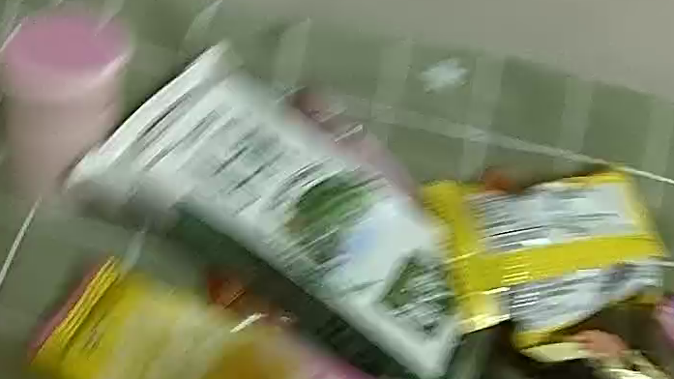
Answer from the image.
Q: Is the x-value of the yellow packet at 544,238 larger than that of the pink cup at 57,104 in the image?
A: yes
Q: From the camera's viewpoint, on which side of the pink cup at 57,104 is the yellow packet at 544,238 not located: left or right?
A: left
